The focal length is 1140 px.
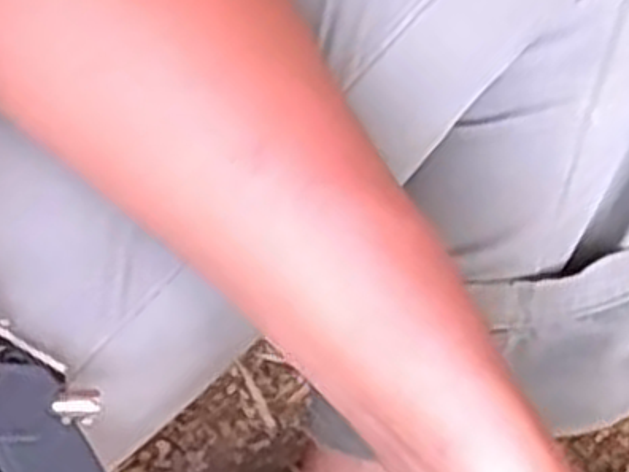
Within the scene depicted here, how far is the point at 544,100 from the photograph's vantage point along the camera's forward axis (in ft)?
1.36

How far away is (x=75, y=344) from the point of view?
1.245ft

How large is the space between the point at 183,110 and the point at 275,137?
0.03 m

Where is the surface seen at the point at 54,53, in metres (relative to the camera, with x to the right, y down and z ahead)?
(-0.070, -0.051, 0.322)

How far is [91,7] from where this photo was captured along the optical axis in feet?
1.05

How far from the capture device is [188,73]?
321mm

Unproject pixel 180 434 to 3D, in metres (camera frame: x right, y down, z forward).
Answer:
(-0.069, 0.104, 0.630)

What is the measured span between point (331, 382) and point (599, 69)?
16.2 centimetres

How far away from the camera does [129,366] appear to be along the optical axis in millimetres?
392

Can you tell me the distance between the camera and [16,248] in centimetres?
37.5

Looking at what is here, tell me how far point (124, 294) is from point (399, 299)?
10.2 centimetres

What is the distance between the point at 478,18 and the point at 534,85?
4.5cm

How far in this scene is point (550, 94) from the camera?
0.41 m

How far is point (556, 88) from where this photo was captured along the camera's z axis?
0.41 m

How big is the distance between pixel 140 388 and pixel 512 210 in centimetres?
15.1

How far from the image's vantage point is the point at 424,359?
32.3 centimetres

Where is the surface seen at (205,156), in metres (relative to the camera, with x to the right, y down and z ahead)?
(-0.030, -0.023, 0.325)
